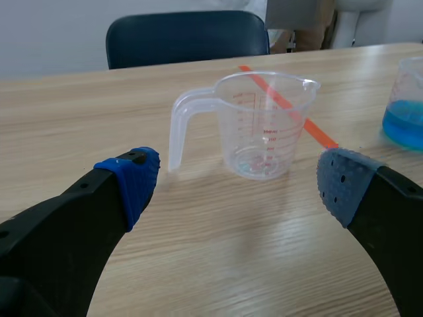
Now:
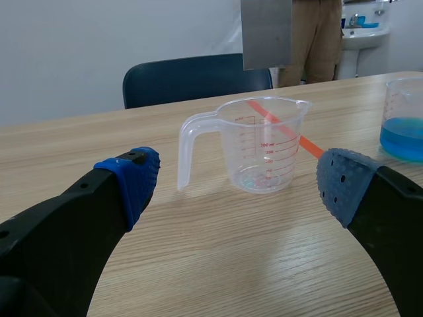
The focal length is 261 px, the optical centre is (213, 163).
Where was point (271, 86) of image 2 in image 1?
[267, 51]
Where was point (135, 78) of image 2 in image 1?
[121, 33]
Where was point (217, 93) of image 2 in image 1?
[211, 56]
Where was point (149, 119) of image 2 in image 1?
[136, 83]
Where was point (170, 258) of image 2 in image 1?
[160, 251]
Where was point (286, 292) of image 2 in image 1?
[282, 294]
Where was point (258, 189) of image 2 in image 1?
[255, 175]
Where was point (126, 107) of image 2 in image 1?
[110, 67]
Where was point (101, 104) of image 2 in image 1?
[82, 60]
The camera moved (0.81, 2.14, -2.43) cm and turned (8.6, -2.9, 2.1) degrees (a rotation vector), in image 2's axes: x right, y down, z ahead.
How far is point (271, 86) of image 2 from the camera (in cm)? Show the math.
Same point in image 1: (267, 51)
Lens distortion: small
Corrected for the turn = (267, 51) rotated by (-8.6, 2.9, -2.1) degrees = (275, 92)
Shift in y = 92 - 86 = 6 px, too small to triangulate
Depth by eye ≈ 73.0 cm
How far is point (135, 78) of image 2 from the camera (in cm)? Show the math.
Same point in image 1: (121, 33)
Lens distortion: small
Corrected for the turn = (121, 33) rotated by (-8.6, 2.9, -2.1) degrees = (137, 83)
Shift in y = 83 - 78 = 5 px, too small to triangulate
Depth by eye ≈ 71.3 cm
